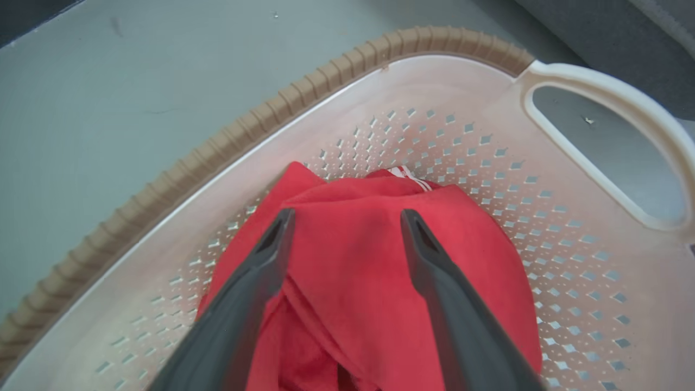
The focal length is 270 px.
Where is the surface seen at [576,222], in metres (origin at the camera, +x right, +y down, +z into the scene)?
(0.147, 0.010, 0.166)

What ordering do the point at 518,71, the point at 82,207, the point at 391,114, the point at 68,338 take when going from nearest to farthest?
the point at 68,338 → the point at 518,71 → the point at 391,114 → the point at 82,207

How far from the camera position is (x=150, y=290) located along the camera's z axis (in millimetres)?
122

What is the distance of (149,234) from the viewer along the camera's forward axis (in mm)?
102

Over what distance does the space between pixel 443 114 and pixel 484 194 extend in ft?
0.25

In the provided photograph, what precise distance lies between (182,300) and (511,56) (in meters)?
0.22

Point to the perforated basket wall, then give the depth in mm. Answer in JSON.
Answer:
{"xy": [461, 108], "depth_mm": 171}

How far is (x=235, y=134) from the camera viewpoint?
4.13 inches

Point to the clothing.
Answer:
(352, 271)

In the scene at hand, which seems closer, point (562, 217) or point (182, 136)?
point (562, 217)

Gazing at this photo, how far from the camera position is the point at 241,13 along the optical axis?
0.29 m

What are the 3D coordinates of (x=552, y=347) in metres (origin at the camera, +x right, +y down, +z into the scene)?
(0.140, 0.096, 0.176)

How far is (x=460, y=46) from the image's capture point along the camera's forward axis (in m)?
0.14

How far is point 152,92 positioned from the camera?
0.26m

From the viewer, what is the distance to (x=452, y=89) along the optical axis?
16.0cm

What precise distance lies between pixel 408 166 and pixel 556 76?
120mm

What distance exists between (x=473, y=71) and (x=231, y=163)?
0.14 meters

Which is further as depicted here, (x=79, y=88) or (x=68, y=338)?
(x=79, y=88)

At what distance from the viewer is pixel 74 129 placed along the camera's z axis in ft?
0.80
